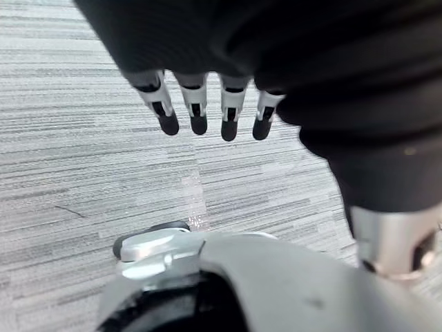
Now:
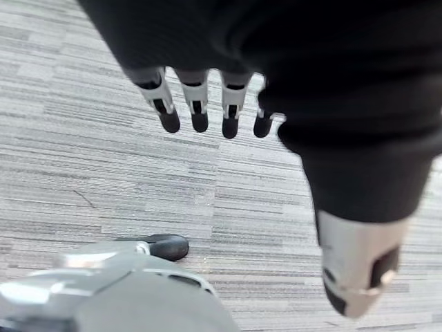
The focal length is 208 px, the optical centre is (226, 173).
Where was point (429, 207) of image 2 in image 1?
hidden
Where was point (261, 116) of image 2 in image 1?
on the gripper
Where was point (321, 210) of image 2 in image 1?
on the gripper
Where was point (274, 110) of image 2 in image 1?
on the gripper
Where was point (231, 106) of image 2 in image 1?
on the gripper
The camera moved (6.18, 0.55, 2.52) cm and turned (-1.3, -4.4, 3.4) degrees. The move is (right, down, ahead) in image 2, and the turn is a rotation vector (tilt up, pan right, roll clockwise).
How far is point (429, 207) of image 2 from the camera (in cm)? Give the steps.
Match in image 1: hidden, so can't triangulate
Depth by eye ≈ 77.5 cm
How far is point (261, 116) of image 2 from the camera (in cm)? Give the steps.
Match in image 1: it moves with the camera, so can't triangulate
Depth by eye ≈ 21.8 cm
